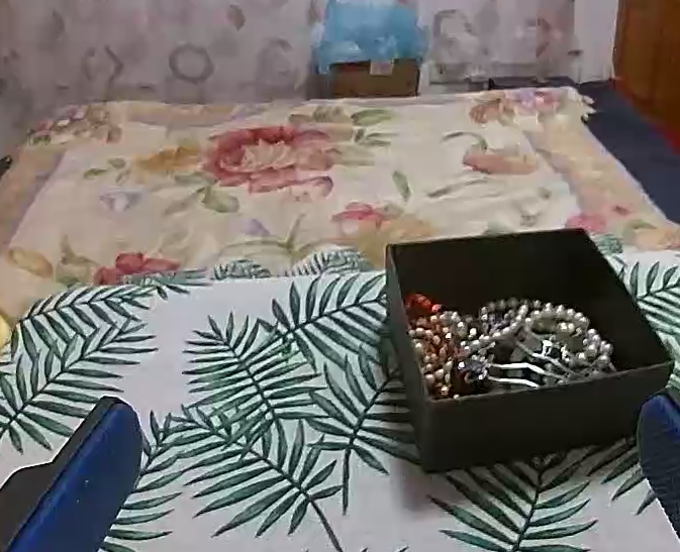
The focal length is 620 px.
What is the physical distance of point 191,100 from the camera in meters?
2.135

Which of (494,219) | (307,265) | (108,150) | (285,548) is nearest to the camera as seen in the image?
(285,548)

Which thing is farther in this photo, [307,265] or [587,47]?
[587,47]

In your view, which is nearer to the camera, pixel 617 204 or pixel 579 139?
pixel 617 204

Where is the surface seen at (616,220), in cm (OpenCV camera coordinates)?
(47.8, -9.1, 100.0)

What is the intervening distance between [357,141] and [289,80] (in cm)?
96.4

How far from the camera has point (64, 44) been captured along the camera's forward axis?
6.420ft

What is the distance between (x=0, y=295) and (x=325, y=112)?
87.5 cm

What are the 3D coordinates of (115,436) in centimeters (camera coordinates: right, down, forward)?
(-4.1, 3.0, 10.7)

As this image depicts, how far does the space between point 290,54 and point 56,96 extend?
2.916 ft

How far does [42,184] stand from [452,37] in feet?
5.089

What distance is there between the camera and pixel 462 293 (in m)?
0.387

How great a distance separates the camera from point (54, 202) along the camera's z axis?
1.047 m

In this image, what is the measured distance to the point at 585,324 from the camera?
350 mm

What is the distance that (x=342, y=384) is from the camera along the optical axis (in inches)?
14.09

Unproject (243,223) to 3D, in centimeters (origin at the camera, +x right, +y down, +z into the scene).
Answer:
(-16.4, -8.7, 104.1)

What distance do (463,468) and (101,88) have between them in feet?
7.003

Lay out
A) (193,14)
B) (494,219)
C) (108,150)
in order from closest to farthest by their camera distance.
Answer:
1. (494,219)
2. (108,150)
3. (193,14)

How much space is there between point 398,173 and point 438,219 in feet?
0.646

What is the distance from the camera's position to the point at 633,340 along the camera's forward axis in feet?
1.037

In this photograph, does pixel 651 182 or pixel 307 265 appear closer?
pixel 307 265

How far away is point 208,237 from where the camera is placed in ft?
3.310

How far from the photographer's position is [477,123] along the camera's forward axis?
1.349 metres
